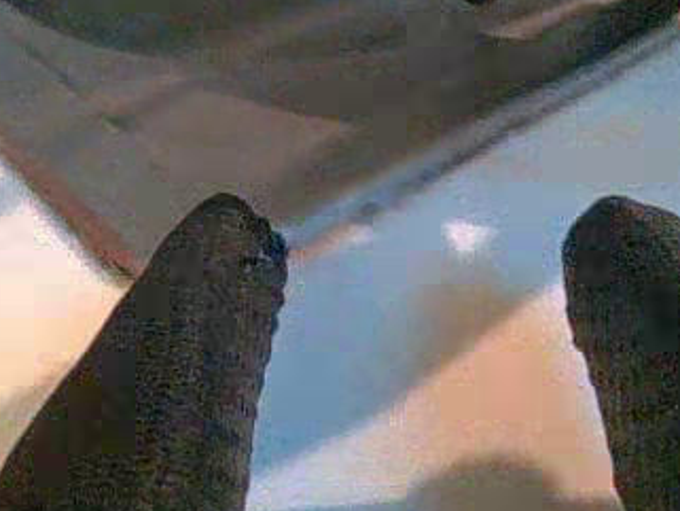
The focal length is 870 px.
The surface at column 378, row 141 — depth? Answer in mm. 177 millimetres
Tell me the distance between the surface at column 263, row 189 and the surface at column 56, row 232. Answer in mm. 42 millimetres
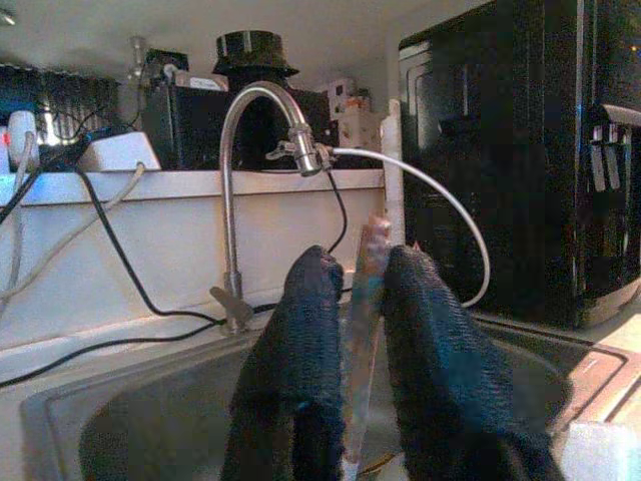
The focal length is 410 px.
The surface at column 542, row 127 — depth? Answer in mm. 521 millimetres
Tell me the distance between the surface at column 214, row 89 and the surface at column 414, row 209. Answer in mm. 399 millimetres
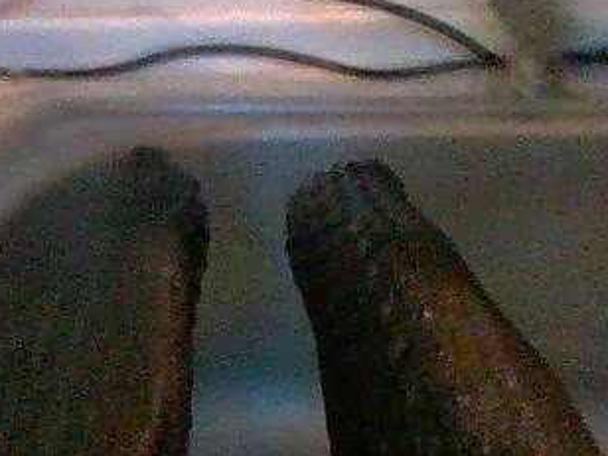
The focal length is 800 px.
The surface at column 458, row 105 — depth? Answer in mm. 405 millimetres
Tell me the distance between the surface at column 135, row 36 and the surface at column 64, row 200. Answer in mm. 157 millimetres
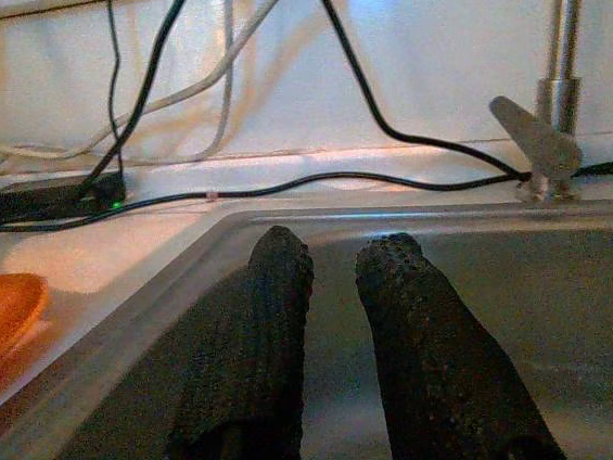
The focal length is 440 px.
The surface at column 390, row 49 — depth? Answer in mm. 358 millimetres
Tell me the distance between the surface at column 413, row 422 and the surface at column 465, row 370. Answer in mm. 12 millimetres
